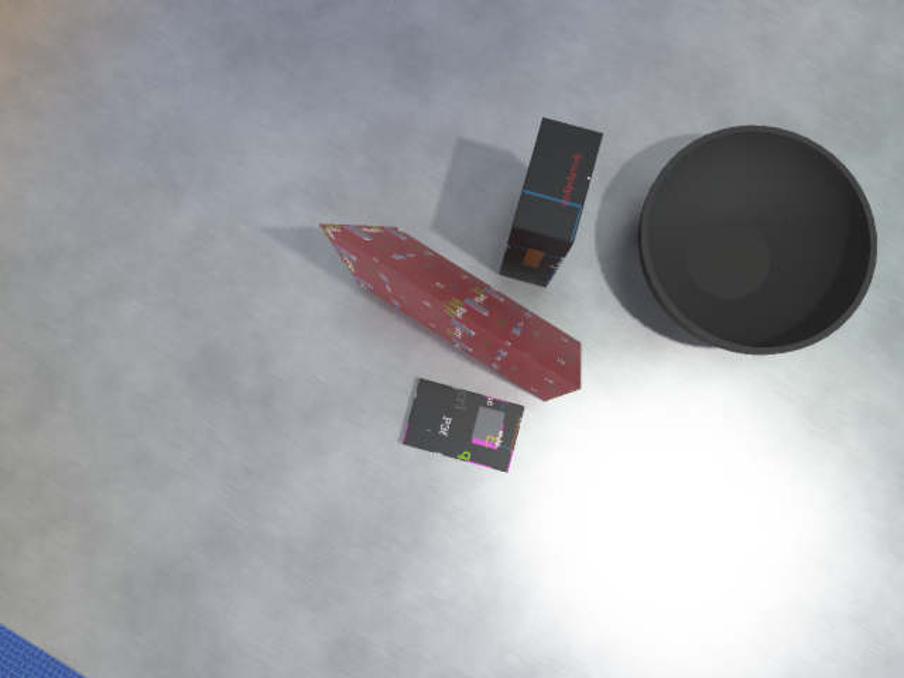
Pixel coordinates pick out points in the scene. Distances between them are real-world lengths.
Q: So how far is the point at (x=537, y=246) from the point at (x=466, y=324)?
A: 6.3 centimetres.
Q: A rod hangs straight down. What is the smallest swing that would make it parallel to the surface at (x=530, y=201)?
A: 90 degrees.
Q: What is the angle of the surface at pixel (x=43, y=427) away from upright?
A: 90 degrees.
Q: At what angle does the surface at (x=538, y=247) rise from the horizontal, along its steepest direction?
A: 90 degrees.
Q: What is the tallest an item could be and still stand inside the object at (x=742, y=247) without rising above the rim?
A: 4.7 centimetres.
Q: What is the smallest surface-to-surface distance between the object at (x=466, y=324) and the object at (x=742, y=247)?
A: 5.1 centimetres.
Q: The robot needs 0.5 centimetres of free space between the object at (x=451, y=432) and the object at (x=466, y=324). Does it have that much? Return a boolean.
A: True
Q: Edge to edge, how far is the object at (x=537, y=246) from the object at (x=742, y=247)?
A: 3.8 centimetres.
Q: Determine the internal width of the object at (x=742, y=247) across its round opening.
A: 12.5 centimetres.
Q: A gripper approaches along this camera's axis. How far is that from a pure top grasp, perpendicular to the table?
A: 7 degrees.
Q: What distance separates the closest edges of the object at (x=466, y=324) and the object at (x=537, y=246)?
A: 0.9 centimetres.
